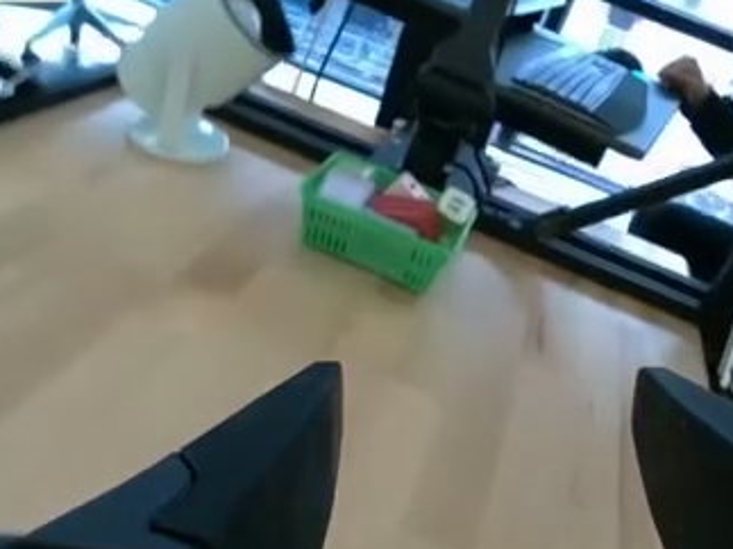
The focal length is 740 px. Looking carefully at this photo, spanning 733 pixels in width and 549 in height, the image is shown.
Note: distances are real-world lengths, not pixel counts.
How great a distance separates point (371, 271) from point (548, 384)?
0.191 metres

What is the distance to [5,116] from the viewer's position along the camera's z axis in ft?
2.350

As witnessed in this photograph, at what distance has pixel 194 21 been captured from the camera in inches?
26.48

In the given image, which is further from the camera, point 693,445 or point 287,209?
point 287,209

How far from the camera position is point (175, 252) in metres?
0.623

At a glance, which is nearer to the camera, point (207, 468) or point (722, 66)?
point (207, 468)

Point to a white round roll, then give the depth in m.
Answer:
(246,21), 0.713 m

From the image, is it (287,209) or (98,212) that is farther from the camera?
(287,209)

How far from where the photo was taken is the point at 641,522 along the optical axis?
51.3 centimetres

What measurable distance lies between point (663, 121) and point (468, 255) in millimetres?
660

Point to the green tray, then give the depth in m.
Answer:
(386, 232), 0.656 m

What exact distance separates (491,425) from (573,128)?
0.638 metres

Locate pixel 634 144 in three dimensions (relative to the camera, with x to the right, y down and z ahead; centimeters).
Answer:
(39.7, -19.3, 106.0)

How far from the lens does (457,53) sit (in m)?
0.754

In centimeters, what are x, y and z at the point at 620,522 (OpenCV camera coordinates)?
(18.0, 17.5, 50.7)

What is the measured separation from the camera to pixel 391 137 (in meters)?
0.944

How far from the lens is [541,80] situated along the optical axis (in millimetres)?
1131

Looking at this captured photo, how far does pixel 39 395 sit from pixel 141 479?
42.9cm

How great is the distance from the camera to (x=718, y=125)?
4.576 feet
